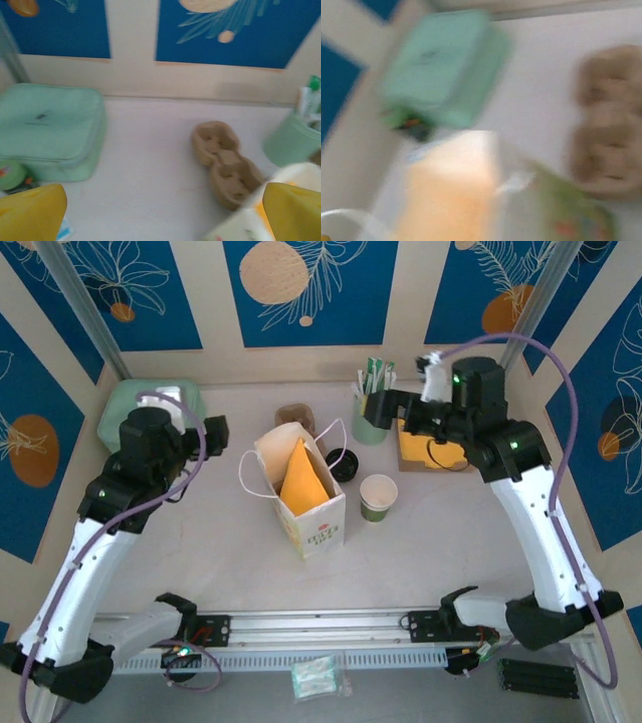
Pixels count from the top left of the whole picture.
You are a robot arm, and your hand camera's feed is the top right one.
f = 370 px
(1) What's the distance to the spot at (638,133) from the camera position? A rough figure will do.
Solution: 43 cm, roughly.
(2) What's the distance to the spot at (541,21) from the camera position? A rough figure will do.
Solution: 76 cm, roughly.
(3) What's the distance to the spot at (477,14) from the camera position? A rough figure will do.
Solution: 75 cm, roughly.
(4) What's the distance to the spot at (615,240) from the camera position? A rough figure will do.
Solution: 45 cm, roughly.
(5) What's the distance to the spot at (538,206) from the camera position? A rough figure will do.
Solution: 32 cm, roughly.
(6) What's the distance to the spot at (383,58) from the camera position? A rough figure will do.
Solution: 88 cm, roughly.
